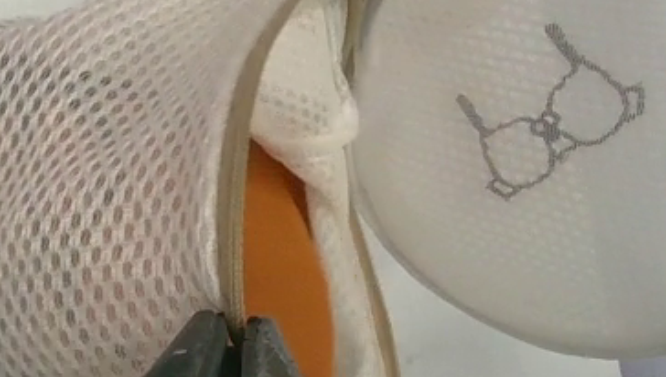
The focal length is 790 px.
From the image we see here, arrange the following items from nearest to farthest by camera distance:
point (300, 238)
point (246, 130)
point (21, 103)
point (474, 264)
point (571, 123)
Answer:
point (246, 130) < point (21, 103) < point (300, 238) < point (571, 123) < point (474, 264)

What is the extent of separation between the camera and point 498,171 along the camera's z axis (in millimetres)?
242

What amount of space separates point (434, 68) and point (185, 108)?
100 mm

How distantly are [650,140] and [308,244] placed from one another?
0.325 ft

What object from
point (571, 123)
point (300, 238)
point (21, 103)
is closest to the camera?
point (21, 103)

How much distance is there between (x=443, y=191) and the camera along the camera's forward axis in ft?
0.814

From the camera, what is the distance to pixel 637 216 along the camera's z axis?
0.775 ft

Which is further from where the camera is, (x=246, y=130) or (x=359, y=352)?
(x=359, y=352)

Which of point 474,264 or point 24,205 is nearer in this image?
point 24,205

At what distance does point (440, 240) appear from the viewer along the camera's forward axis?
0.254 m

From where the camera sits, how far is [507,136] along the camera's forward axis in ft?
0.781

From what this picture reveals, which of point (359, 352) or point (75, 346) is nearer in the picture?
point (75, 346)

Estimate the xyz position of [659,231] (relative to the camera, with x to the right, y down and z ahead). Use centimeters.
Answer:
(9.3, 1.3, 23.6)

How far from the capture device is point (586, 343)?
25.6cm

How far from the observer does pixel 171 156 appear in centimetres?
15.2

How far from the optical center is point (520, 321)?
0.258 metres

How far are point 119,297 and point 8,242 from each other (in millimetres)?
35

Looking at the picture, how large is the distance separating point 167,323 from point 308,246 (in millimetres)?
75

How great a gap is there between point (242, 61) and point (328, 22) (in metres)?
0.052

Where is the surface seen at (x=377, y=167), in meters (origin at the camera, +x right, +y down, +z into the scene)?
(0.013, -0.006, 0.250)

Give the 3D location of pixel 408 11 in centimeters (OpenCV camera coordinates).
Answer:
(2.1, -5.0, 23.1)

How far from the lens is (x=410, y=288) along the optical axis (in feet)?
1.547

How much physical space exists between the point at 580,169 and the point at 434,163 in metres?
0.042
